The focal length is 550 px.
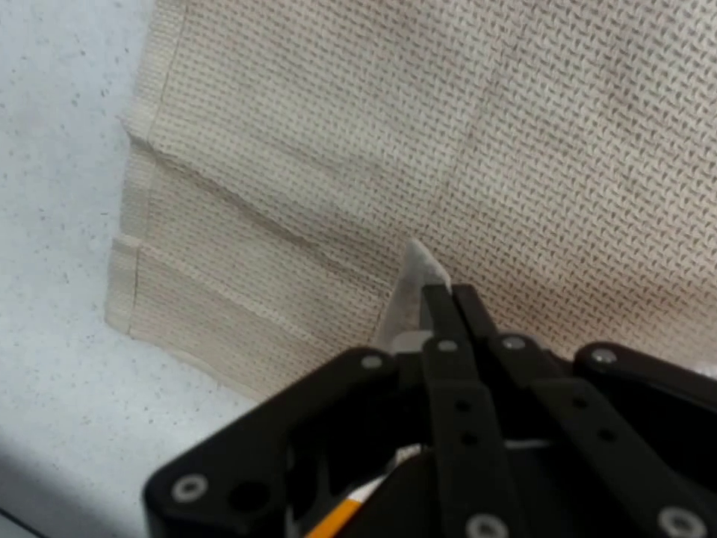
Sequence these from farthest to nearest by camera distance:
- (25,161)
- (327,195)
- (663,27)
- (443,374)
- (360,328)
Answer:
(25,161), (360,328), (327,195), (663,27), (443,374)

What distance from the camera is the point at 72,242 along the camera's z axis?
0.322m

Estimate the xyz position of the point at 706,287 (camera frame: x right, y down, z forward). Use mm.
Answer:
(144, 8, 228)

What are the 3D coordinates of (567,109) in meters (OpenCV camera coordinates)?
(0.084, -0.064, 0.219)

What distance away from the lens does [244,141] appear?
0.867 feet

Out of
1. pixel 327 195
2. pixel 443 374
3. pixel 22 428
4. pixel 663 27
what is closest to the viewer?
pixel 443 374

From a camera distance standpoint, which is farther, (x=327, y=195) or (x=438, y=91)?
(x=327, y=195)

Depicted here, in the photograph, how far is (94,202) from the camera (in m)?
0.308

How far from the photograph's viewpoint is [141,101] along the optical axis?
0.272 meters

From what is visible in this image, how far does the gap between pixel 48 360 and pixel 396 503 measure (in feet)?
1.164

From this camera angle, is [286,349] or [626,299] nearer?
[626,299]

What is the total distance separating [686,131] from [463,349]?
0.152 m

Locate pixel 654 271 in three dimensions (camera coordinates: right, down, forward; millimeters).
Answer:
(125, 1, 232)

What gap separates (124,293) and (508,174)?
0.228 meters

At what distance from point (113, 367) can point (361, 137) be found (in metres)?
0.226

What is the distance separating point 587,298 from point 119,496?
1.137 feet

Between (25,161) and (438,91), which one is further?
(25,161)

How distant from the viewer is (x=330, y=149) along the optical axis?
254 millimetres

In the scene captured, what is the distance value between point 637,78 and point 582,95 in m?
0.019

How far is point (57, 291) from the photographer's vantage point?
340mm

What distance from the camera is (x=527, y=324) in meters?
0.257

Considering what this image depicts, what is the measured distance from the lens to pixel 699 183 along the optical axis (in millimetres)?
214

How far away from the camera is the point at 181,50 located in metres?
0.257
